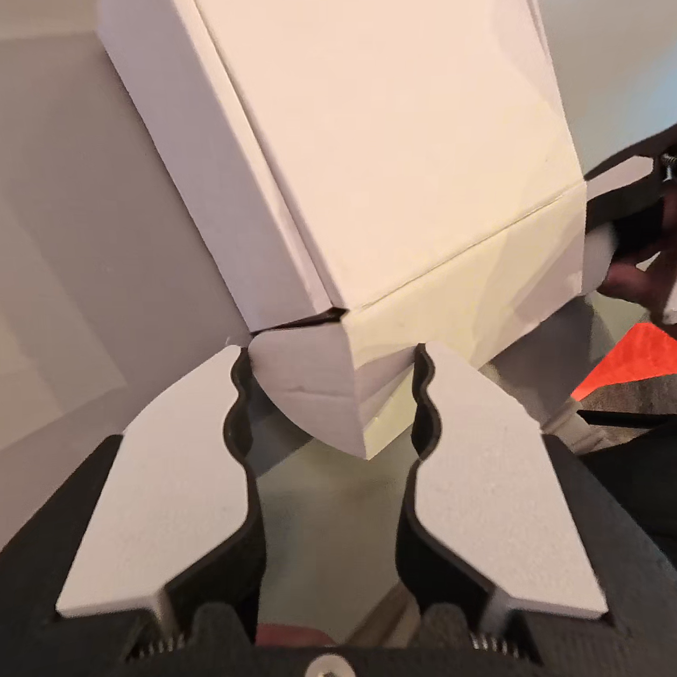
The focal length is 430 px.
From where the picture was taken, the point at (x=656, y=246) is about 25.4 centimeters away.
Along the camera's viewing axis, the point at (x=368, y=100) is 13.2 centimeters out.
The point at (x=167, y=205) has a depth from the camera of 15.4 centimeters.
From the viewpoint of this photo, the white mailer box seen at (x=375, y=90) is 13.5 centimeters away.
The camera sees the point at (x=82, y=441) at a depth of 13.0 centimeters.
The point at (x=368, y=100) lies at a distance from the white mailer box seen at (x=375, y=90) of about 0.5 centimeters.
